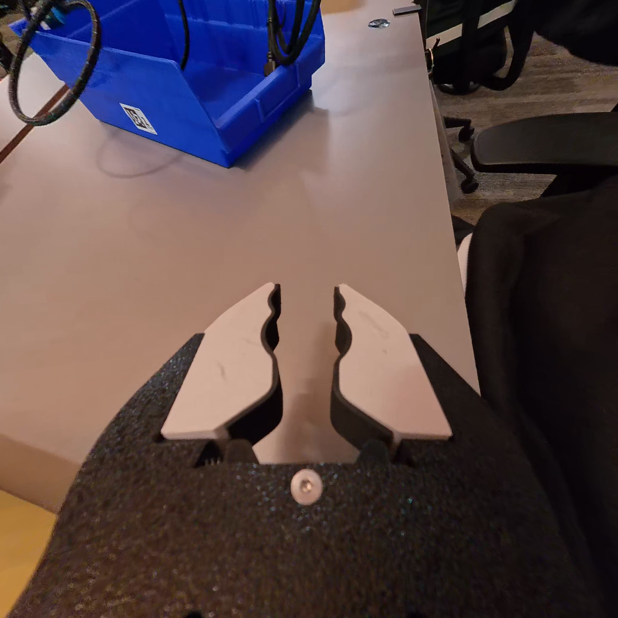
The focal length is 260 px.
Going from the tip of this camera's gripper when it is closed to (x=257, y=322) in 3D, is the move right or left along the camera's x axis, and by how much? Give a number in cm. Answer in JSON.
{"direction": "left", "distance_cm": 1.9}

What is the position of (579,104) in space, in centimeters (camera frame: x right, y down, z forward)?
(146.8, -110.9, 140.8)

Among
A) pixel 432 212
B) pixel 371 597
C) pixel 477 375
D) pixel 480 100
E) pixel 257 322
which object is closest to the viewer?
pixel 371 597

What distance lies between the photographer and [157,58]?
0.221 m

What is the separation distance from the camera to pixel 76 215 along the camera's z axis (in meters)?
0.298

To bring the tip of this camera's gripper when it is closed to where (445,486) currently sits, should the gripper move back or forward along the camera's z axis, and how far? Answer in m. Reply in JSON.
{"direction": "back", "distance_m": 0.090}

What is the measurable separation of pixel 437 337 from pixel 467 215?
48.46 inches

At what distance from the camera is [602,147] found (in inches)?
11.72

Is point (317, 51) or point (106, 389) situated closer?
point (106, 389)

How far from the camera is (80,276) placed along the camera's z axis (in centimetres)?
25.7

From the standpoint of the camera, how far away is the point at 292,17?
0.317 meters

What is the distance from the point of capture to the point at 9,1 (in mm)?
3282

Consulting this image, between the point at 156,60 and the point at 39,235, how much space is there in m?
0.224

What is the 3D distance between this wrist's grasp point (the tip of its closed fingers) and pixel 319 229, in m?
0.127

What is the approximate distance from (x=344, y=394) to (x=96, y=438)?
21.2 centimetres

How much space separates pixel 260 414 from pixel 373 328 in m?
0.050

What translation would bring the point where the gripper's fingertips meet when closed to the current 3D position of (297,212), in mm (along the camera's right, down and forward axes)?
(-12, -88, 121)

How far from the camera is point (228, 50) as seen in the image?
38.6 cm

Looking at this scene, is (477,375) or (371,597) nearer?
(371,597)

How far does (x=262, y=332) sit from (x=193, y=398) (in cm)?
3.1

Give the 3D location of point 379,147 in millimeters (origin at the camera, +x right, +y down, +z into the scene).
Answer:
(80, -184, 295)

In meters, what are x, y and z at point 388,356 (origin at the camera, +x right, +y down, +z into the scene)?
(0.026, 0.015, 0.083)

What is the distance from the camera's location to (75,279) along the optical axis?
25.5cm

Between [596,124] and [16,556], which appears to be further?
[596,124]

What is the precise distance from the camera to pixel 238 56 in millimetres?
386

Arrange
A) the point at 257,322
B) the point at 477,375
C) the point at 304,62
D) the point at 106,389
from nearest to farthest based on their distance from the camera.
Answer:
the point at 257,322 → the point at 477,375 → the point at 106,389 → the point at 304,62

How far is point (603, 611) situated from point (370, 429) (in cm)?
19.9
